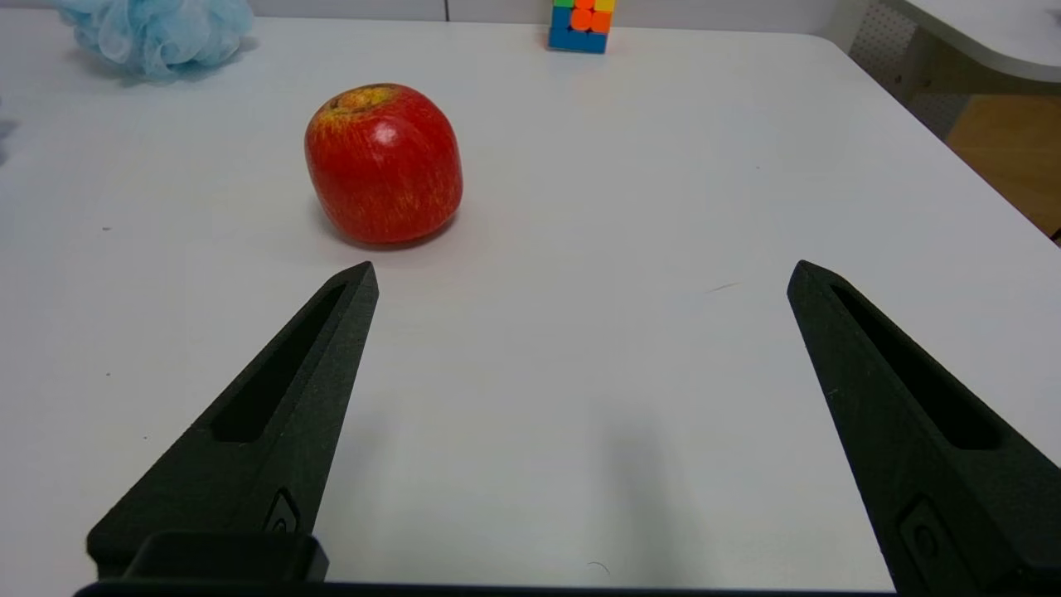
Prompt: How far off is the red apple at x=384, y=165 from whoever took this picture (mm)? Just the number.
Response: 249

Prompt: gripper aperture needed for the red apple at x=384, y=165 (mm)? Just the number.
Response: 73

